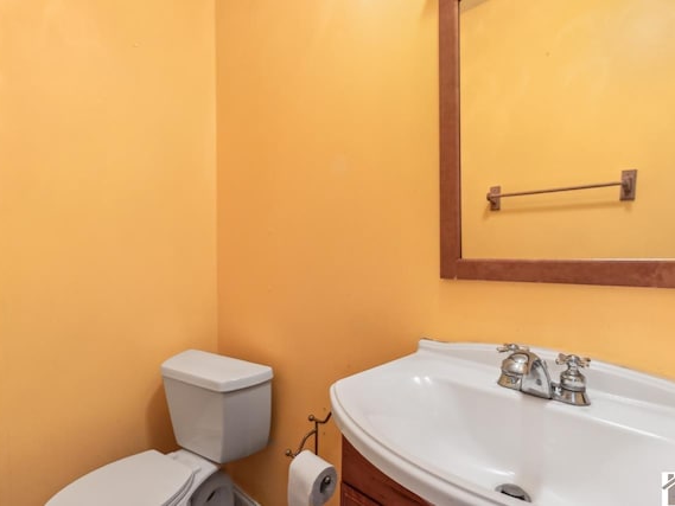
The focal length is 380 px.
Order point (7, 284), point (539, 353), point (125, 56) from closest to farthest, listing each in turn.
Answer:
point (539, 353) < point (7, 284) < point (125, 56)

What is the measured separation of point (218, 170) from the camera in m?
1.69

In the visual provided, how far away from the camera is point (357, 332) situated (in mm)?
1148

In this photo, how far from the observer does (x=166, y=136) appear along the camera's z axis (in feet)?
5.11

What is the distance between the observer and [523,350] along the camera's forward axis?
2.47ft

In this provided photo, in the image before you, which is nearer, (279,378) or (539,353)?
(539,353)

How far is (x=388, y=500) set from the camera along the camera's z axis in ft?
2.16

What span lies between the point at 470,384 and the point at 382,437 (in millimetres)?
316

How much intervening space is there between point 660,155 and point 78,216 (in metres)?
1.65

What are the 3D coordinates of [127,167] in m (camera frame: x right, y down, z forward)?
(-0.82, -0.33, 1.45)

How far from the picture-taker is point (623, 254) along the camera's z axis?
2.42 ft

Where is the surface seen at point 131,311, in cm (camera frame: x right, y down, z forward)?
(-81, 23, 147)

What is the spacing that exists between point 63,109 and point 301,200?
90cm

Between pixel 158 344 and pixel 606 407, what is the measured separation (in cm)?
149

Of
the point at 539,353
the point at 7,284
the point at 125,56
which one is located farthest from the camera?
the point at 125,56

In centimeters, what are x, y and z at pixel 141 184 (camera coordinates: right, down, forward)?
(-78, -27, 149)

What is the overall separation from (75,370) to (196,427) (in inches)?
19.1

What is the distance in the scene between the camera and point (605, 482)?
61 cm

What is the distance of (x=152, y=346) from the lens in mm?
1527

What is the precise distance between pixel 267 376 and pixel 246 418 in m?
0.16

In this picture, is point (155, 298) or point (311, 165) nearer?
point (311, 165)

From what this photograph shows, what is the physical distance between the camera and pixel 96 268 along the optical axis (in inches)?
54.5

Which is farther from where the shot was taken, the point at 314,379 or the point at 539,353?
the point at 314,379
